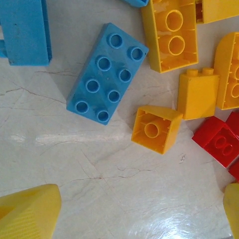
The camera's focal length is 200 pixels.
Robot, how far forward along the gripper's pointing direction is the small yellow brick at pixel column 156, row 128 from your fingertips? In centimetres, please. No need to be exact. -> Something like 8 centimetres.
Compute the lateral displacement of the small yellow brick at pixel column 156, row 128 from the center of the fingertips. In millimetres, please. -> It comes to 13 millimetres to the right.
